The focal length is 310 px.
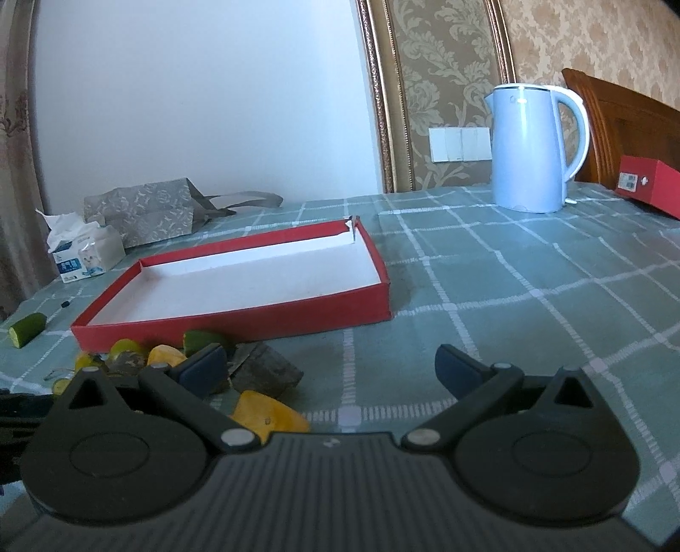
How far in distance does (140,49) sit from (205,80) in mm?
292

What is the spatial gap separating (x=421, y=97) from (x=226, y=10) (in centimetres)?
61.9

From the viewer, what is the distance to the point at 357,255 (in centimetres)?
38.2

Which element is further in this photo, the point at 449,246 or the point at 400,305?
the point at 449,246

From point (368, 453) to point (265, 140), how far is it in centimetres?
87.5

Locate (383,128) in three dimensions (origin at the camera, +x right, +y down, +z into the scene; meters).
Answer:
(0.127, -0.341, 0.705)

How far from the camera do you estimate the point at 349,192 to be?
869 mm

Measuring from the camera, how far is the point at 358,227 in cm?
39.5

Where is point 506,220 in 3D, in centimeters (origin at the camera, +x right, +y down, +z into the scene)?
(28.2, -7.9, 44.8)

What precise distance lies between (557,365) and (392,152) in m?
0.66

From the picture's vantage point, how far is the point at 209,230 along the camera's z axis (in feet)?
2.01

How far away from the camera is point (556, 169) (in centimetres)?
43.8

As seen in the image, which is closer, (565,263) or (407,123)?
(565,263)

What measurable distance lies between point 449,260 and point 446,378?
0.832ft

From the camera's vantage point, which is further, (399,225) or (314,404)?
(399,225)

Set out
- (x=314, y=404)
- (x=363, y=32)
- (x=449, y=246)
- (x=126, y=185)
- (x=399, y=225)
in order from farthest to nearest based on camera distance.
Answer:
(x=126, y=185) → (x=363, y=32) → (x=399, y=225) → (x=449, y=246) → (x=314, y=404)

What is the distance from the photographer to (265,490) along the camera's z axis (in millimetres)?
42

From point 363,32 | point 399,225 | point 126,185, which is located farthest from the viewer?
point 126,185

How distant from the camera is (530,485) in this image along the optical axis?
0.04 m

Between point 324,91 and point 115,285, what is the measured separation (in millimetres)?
705

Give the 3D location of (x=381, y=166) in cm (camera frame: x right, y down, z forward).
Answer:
(12.5, -25.5, 75.0)

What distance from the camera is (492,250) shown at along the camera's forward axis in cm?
35.3

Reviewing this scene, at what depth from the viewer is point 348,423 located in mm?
165
